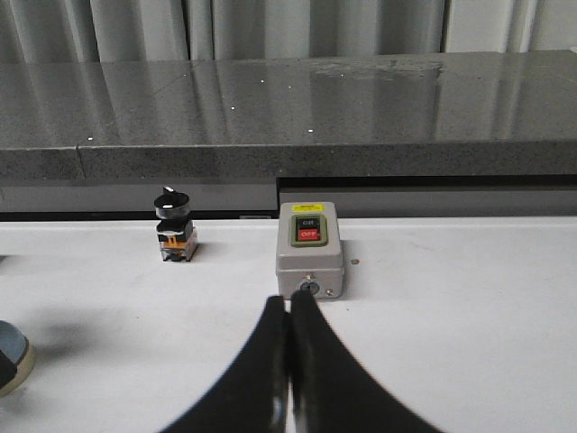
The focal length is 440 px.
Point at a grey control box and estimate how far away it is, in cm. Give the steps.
Location: (309, 250)
Edge pixels: (277, 250), (342, 250)
Size in the image = 342 - 277 = 65 px
Real size ≈ 5.6 cm
Depth = focal length · real size / size in the image = 440 · 5.6 / 65 = 37.9 cm
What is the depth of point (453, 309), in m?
0.380
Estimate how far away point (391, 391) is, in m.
0.309
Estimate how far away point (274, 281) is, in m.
0.425
